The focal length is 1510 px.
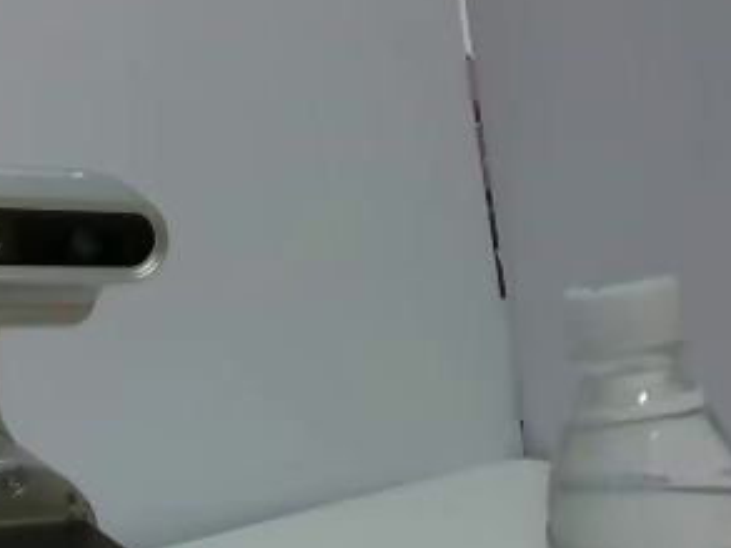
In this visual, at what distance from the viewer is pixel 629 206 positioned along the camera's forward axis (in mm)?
890

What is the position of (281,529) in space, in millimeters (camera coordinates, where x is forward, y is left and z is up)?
(937, 52, -159)

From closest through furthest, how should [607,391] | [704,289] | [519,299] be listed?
[607,391] → [704,289] → [519,299]

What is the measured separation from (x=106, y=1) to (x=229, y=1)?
0.078 meters

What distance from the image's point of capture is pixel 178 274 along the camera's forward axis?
3.047 feet

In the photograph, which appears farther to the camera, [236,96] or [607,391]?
[236,96]

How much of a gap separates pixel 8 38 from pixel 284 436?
29.9 cm

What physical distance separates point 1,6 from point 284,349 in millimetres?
272

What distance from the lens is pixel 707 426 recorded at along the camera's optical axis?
1.416ft

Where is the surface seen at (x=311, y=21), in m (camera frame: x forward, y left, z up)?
(0.959, 0.034, 0.157)

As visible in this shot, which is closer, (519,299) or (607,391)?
(607,391)

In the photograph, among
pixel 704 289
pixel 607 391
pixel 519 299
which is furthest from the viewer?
pixel 519 299

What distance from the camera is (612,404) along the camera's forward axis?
0.430 metres

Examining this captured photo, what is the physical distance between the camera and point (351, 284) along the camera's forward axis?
981 mm

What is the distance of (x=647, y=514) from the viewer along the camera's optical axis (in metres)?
0.422

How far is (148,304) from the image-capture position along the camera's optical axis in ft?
3.023

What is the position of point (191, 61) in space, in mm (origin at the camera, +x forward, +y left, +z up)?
(926, 106, 129)

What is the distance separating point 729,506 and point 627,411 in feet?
0.123

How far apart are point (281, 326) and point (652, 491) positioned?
55.4cm

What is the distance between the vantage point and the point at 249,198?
94.7 cm

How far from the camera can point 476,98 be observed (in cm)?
101.0

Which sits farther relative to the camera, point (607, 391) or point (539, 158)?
point (539, 158)

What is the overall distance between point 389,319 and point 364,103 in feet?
0.457
